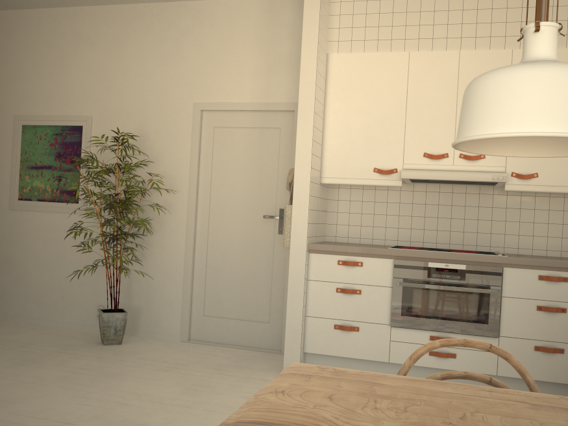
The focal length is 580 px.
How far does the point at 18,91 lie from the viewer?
541cm

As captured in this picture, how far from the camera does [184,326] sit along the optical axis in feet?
16.0

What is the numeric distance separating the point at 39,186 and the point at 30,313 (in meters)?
1.17

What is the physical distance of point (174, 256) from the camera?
4.92 m

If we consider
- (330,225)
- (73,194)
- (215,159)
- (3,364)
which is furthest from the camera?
(73,194)

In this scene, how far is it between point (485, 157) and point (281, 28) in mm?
1961

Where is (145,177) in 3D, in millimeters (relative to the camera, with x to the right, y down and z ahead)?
(-1200, -307, 5017)

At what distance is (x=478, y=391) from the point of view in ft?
3.98

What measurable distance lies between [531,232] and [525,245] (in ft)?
0.35

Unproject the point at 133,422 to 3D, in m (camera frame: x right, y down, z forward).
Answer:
(-0.78, 1.08, 2.98)

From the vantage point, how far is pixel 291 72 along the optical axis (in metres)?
4.67

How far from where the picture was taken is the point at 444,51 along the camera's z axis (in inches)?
158

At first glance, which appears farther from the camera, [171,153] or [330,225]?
[171,153]

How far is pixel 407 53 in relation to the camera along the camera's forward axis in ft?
13.4

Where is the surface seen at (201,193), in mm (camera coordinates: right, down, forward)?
(-699, -168, 4897)

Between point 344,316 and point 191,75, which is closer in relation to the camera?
point 344,316

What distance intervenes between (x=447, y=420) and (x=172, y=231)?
411cm

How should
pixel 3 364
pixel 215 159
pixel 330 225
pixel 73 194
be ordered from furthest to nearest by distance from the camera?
pixel 73 194 → pixel 215 159 → pixel 330 225 → pixel 3 364

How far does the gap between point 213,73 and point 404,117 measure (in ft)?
5.63

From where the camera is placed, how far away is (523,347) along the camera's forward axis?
3.61m

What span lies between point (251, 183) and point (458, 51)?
189cm

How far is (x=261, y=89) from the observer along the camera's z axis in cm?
474

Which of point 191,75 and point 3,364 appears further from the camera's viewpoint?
point 191,75
